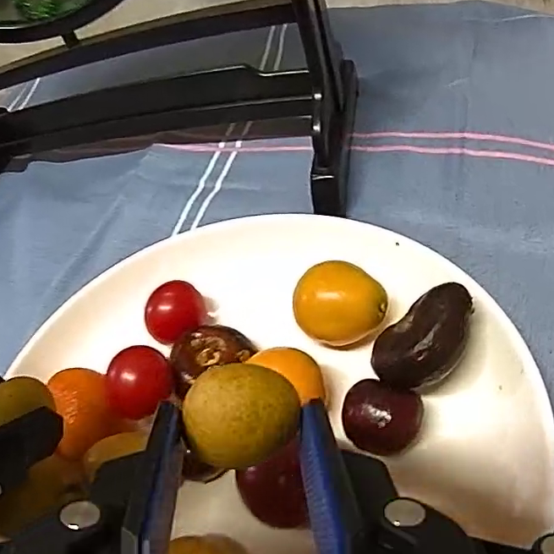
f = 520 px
Which way should the wrist camera pan, right or left, to bring the red fruit seen at column 173, row 309 to the middle of the image? Answer: Left
Towing the red fruit seen at column 173, row 309 and the yellow-green fruit seen at column 239, row 413 away from the lens together, is the yellow-green fruit seen at column 239, row 413 the trailing one? Answer: Yes
If a level laser beam moves downward across the image from its top, which of the red fruit seen at column 173, row 309 or the yellow-green fruit seen at column 239, row 413 does it cross first? Answer: The red fruit
